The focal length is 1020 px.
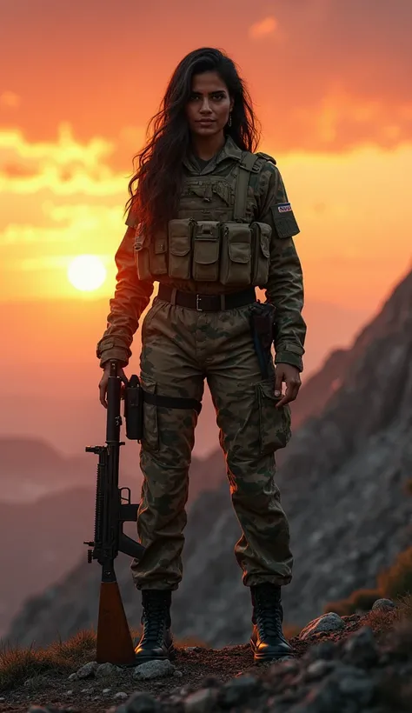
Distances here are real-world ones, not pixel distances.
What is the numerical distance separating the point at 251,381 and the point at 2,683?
220cm

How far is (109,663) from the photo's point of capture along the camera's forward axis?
562 centimetres

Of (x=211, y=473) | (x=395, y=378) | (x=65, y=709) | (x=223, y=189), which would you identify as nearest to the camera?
(x=65, y=709)

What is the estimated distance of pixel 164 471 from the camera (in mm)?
5648

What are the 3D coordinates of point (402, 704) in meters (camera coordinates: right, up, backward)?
(0.65, -1.15, -3.39)

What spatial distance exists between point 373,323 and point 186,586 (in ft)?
56.7

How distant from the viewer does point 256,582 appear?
5.66 m

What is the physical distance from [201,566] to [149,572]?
38.4 meters

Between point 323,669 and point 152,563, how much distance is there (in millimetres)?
2082

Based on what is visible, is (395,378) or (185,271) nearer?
(185,271)

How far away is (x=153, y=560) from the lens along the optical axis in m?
5.68

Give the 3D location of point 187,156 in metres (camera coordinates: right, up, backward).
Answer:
(-0.11, 1.13, -5.77)

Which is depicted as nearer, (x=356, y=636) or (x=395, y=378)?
(x=356, y=636)

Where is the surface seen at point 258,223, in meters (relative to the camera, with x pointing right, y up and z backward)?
(0.29, 0.73, -5.62)

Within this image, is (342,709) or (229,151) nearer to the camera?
(342,709)

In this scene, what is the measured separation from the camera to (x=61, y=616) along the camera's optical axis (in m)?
53.2

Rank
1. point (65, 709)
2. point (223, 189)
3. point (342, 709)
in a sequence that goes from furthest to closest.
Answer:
point (223, 189), point (65, 709), point (342, 709)

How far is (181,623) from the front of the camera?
129ft

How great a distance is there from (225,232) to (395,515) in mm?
29590

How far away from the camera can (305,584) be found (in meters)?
34.6

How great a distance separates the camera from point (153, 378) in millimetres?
5719

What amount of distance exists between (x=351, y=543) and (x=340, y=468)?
796 centimetres

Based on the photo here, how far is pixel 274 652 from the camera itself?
5.57 m
